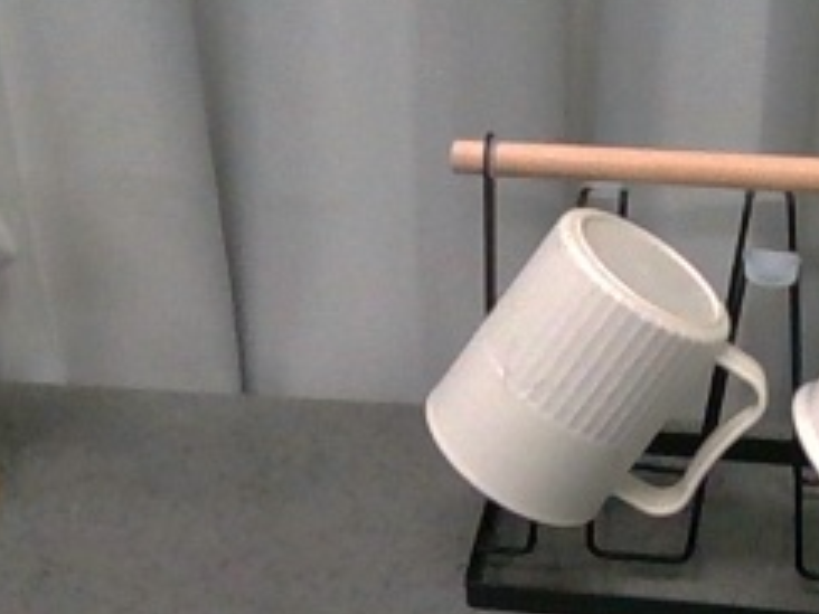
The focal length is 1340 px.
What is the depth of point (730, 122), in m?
0.610
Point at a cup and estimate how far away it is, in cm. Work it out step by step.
Pixel: (605, 337)
Endpoints: (514, 508), (697, 268)
Size in pixels = √((697 - 514)² + (508 - 268)²) = 302 px
True size ≈ 11.4 cm
Distance from the camera = focal length × true size / size in pixels = 1340 × 11.4 / 302 = 50.6 cm
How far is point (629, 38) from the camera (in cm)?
61.3
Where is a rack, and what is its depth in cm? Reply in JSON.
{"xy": [763, 558], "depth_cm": 58.3}
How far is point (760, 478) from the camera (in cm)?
63.9
